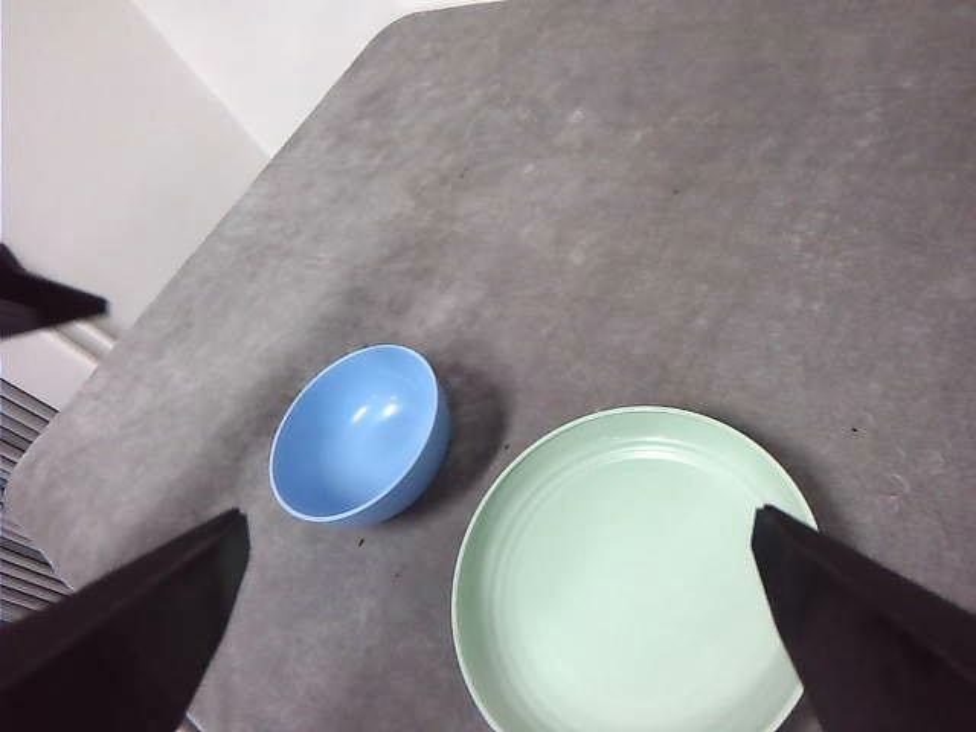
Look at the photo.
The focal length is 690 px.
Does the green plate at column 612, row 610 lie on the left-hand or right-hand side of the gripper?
right
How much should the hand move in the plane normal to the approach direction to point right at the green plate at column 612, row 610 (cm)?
right 6; down 19
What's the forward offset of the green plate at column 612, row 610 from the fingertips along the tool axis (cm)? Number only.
20
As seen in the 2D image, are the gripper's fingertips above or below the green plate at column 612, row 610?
above
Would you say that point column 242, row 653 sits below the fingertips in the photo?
yes
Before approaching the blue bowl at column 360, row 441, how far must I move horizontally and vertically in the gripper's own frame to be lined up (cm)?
left 11; down 17
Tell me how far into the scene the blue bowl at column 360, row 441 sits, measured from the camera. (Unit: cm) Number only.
53
